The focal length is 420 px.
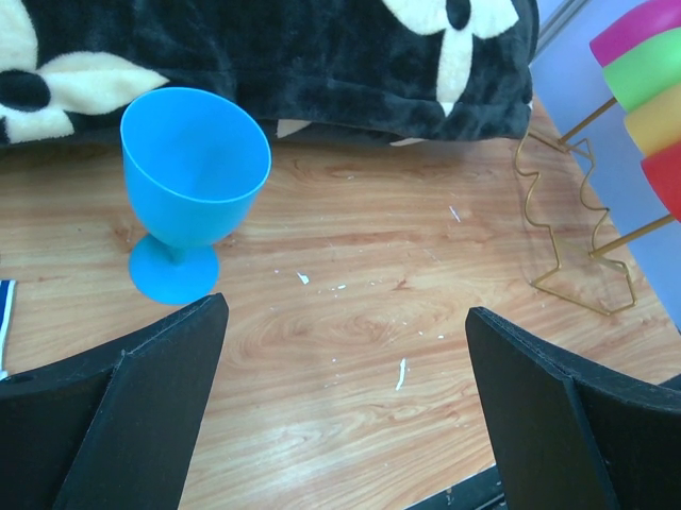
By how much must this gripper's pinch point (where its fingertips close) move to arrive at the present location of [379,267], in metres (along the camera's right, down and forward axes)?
(0.037, -0.009, 0.320)

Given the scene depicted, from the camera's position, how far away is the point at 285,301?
1.317ft

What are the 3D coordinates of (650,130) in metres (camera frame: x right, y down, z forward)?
(0.335, -0.142, 0.453)

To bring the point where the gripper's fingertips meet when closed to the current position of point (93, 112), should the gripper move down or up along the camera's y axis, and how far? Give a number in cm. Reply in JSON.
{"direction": "up", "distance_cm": 11.9}

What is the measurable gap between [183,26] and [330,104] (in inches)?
5.32

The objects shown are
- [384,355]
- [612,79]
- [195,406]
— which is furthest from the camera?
[612,79]

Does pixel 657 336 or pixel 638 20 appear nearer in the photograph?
pixel 638 20

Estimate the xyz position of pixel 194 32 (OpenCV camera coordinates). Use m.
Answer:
(-0.110, -0.163, 0.296)

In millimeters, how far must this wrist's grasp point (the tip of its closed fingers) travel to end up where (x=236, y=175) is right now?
174

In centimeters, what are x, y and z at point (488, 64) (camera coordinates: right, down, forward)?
(14.1, -19.4, 41.1)

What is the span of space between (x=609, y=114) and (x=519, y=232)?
41.1 cm

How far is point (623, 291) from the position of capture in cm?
65.7

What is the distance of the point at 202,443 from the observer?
316 millimetres

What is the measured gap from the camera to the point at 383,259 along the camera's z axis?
47.7cm

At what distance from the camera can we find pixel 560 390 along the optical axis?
0.084 metres

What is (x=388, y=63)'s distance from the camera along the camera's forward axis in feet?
1.232

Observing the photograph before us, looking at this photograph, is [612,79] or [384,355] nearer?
[384,355]

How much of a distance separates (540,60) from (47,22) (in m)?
0.963

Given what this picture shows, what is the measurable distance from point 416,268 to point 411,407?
0.161 m

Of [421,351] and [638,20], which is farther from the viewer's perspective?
[638,20]

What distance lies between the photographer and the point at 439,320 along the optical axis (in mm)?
471

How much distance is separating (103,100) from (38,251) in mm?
139

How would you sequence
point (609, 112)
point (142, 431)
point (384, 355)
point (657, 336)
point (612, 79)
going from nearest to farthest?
point (142, 431) → point (384, 355) → point (612, 79) → point (657, 336) → point (609, 112)

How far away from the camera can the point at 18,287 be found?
1.022 ft

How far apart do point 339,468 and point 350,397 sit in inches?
2.35

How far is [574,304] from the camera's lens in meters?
0.588

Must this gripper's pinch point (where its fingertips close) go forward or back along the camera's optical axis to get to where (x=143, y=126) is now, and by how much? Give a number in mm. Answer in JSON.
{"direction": "forward", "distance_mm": 101}
